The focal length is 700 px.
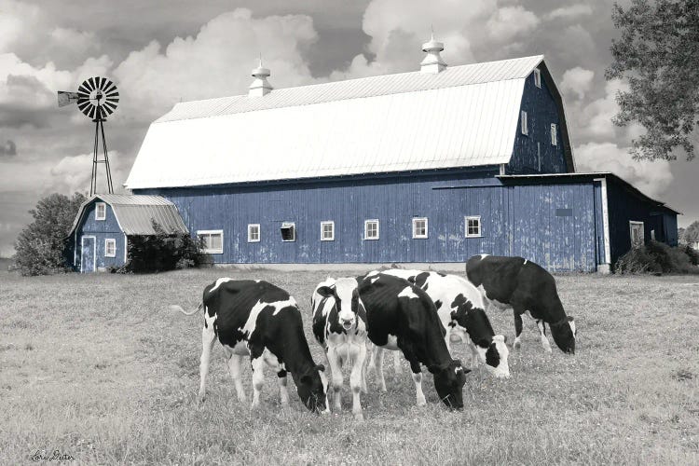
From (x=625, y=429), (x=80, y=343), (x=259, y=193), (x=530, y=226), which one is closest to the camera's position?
(x=625, y=429)

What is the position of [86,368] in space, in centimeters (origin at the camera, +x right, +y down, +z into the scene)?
(-444, 228, 1180)

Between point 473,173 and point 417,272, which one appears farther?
point 473,173

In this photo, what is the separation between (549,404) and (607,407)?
66 centimetres

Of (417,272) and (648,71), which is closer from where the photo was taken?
(417,272)

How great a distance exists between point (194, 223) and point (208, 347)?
28.5m

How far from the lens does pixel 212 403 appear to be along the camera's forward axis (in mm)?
8812

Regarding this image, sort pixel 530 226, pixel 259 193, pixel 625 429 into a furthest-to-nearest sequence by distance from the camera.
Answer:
pixel 259 193 > pixel 530 226 > pixel 625 429

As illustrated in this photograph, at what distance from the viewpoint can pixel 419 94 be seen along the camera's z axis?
33.0 meters

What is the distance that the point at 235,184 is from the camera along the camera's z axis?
35.8 m

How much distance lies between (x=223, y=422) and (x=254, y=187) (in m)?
28.4

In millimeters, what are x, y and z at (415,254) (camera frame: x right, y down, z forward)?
(2898, 966, 30891)

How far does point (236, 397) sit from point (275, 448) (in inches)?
101

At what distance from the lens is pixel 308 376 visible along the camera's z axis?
7938 mm

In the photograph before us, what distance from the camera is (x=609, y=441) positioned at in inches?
271

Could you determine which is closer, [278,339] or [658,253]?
[278,339]

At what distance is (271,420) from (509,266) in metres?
7.15

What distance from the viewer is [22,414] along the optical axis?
8164 millimetres

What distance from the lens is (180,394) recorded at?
962 centimetres

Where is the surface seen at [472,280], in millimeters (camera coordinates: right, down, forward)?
(2472, 949, 14125)

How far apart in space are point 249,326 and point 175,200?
100 feet

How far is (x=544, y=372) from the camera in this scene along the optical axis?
10.7 metres

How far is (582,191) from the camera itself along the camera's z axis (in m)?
27.4
